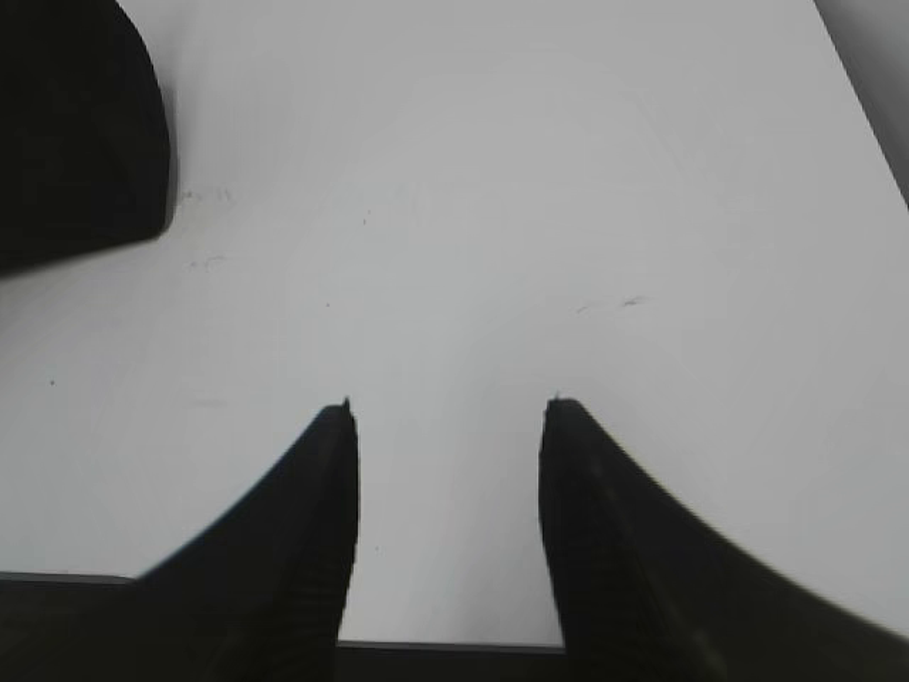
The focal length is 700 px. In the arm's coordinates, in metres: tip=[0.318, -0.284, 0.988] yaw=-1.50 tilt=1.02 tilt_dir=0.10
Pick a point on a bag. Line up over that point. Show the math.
Bag: pixel (71, 128)
Where the gripper would land: (469, 653)
Offset right in the image ≈ -0.193 m
Offset up in the image ≈ 0.234 m
Image right, in the arm's axes = (cos(yaw), sin(yaw)) = (cos(-1.50), sin(-1.50)) = (0.071, -0.997)
Image up, in the arm's axes = (-sin(yaw), cos(yaw)) = (0.997, 0.071)
Move = offset right · image right + offset up · image up = -0.193 · (0.071, -0.997) + 0.234 · (0.997, 0.071) = (0.220, 0.209) m
Target = tip + move = (0.318, -0.284) + (0.220, 0.209) = (0.538, -0.075) m
Distance to move = √(0.220² + 0.209²) = 0.303 m
Lined up to begin with (within 0.02 m)? 0.303 ≥ 0.02, so no
